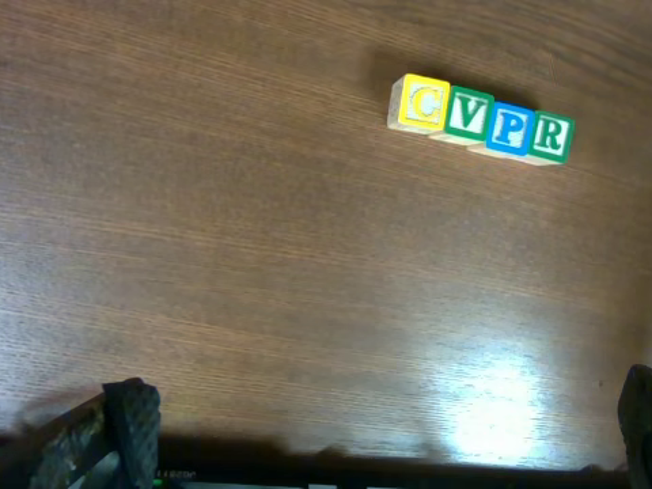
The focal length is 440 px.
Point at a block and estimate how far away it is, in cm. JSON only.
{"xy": [419, 94], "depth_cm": 27.0}
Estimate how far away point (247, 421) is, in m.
0.308
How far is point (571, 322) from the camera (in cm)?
35.5
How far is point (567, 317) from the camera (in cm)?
35.3
